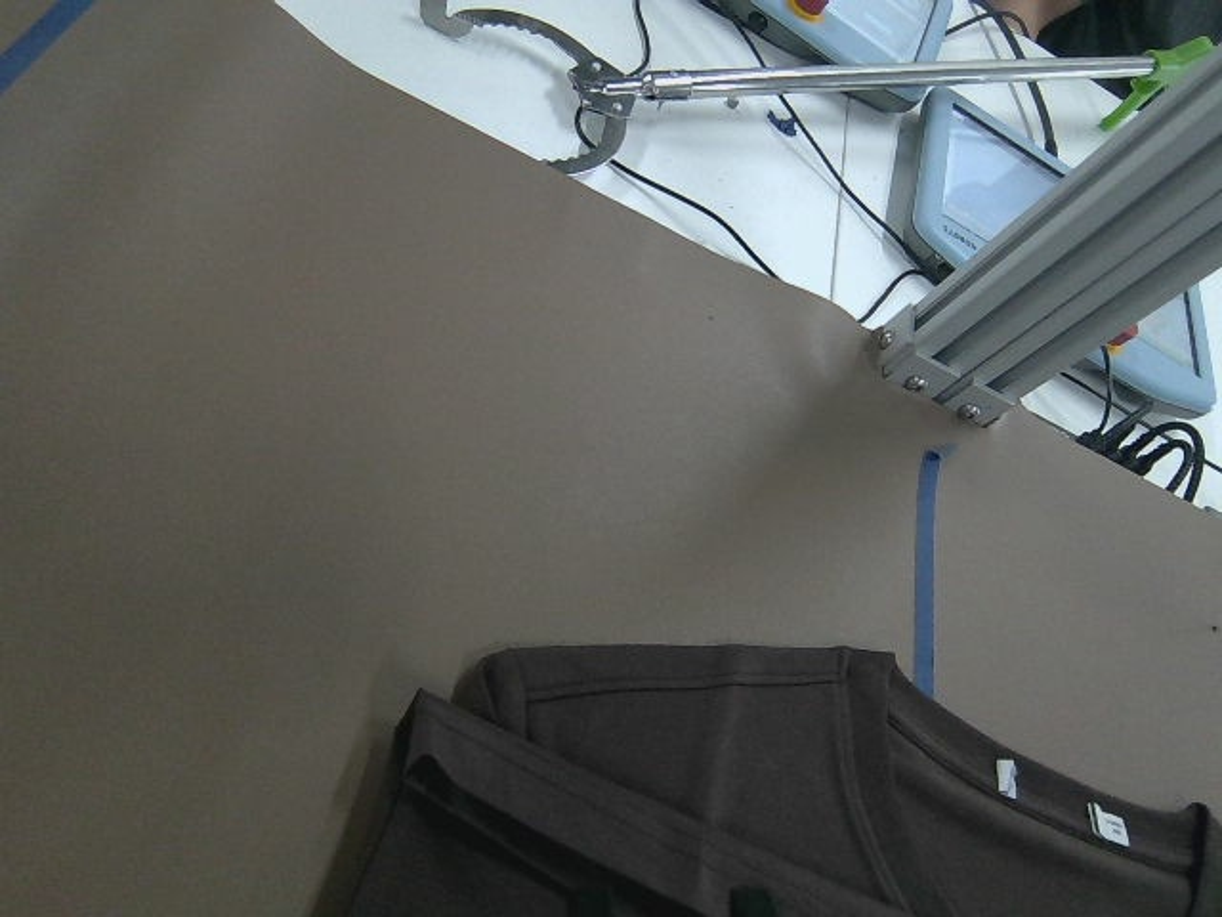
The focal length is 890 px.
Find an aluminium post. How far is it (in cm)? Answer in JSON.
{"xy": [1032, 287], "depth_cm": 36.8}
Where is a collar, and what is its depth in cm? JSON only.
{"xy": [869, 747], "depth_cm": 32.9}
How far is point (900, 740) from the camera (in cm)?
33.6
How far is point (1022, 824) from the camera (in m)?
0.342
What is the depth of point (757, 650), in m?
0.327
